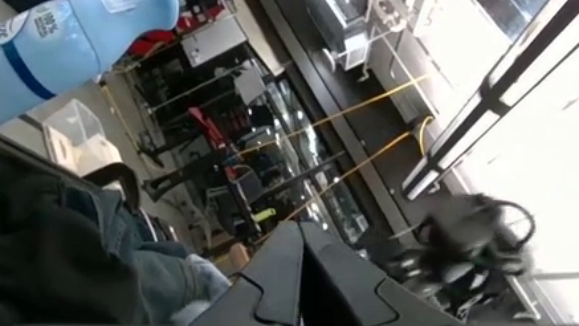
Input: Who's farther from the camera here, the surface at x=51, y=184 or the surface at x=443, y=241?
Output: Out of the surface at x=51, y=184 and the surface at x=443, y=241, the one further from the camera is the surface at x=443, y=241.
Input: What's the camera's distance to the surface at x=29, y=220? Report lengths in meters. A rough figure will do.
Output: The z-distance from the camera to the surface at x=29, y=220 is 0.27m.
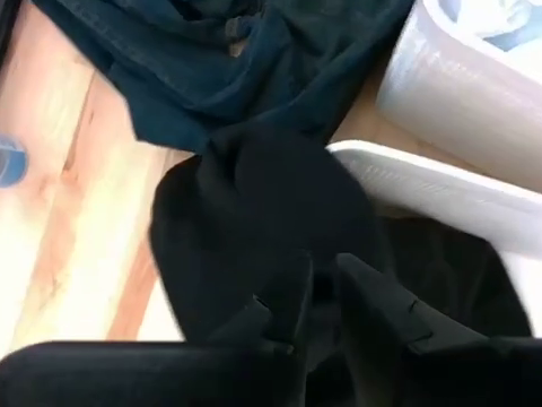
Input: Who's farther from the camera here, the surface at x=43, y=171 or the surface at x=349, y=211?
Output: Out of the surface at x=43, y=171 and the surface at x=349, y=211, the one further from the camera is the surface at x=43, y=171.
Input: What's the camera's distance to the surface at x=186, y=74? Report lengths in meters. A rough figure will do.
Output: The z-distance from the camera to the surface at x=186, y=74 is 0.34m.
